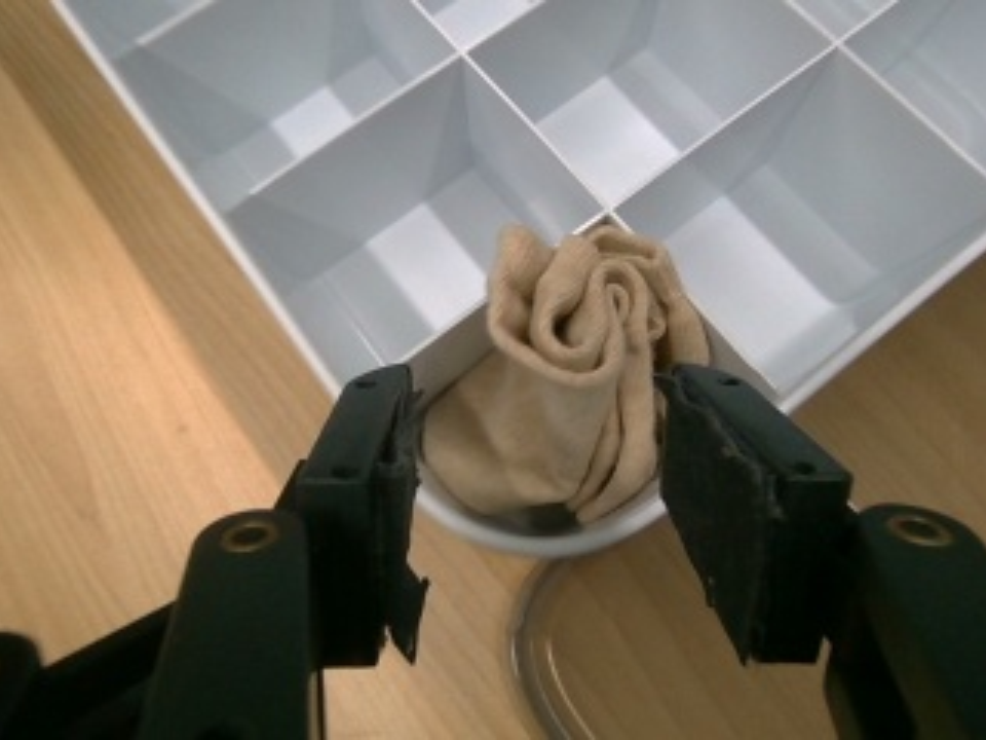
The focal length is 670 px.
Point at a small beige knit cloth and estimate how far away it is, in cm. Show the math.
Position in the image: (540, 427)
Opposite edges: (516, 510), (629, 236)
Apparent size = sqrt((629 - 516)**2 + (510 - 236)**2) = 296 px
Real size ~ 7.0 cm
Depth = focal length * real size / apparent size = 670 * 7.0 / 296 = 15.8 cm
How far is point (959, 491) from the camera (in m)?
0.20
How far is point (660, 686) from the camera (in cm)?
19.1
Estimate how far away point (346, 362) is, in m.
0.20
